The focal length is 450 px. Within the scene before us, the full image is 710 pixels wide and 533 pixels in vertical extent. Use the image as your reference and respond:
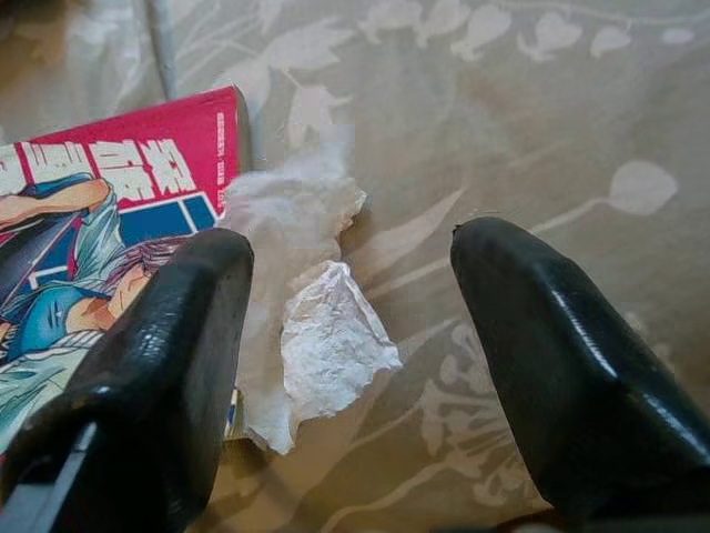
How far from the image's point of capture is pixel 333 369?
12.7cm

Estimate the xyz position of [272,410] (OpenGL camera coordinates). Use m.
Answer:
(-0.023, -0.042, -0.125)

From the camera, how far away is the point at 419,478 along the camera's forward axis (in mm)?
151

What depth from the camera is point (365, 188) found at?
0.18 meters

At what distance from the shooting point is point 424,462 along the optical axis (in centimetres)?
15.1

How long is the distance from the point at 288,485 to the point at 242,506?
19 mm

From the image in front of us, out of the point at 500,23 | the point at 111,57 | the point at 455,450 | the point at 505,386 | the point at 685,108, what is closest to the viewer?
the point at 505,386

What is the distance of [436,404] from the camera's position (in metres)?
0.15

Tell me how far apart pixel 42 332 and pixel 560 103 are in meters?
0.22

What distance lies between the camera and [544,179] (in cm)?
16.7

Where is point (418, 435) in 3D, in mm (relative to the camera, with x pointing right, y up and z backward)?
(22, -59, -150)

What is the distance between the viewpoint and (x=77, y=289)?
0.17 meters

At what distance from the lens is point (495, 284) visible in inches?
3.34

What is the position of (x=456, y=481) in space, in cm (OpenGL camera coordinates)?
(3.5, -7.5, -15.1)

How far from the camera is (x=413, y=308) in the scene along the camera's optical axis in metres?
0.16

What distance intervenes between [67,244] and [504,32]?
0.680 ft

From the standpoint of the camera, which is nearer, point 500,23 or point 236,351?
point 236,351

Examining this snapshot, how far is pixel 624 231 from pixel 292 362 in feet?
0.40

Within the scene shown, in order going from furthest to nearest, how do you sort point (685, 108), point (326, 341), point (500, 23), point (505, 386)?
point (500, 23) → point (685, 108) → point (326, 341) → point (505, 386)

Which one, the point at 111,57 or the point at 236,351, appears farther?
the point at 111,57

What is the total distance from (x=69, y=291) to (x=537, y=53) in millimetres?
215

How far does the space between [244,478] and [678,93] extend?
217 mm

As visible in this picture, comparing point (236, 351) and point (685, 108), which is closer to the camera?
point (236, 351)
